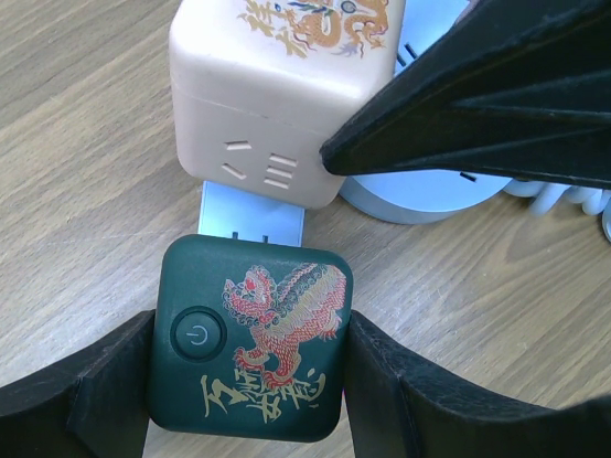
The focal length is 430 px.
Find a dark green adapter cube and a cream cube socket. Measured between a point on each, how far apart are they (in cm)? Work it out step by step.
Dark green adapter cube: at (250, 325), depth ~ 12.2 cm
Cream cube socket: at (270, 76), depth ~ 10.3 cm
Difference across the image ~ 6.2 cm
Depth difference = 12.2 - 10.3 = 1.9 cm
Distance = sqrt(difference across the image**2 + depth difference**2) = sqrt(6.2**2 + 1.9**2) = 6.5 cm
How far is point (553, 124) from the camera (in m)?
0.094
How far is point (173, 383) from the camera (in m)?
0.120
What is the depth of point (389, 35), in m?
0.109
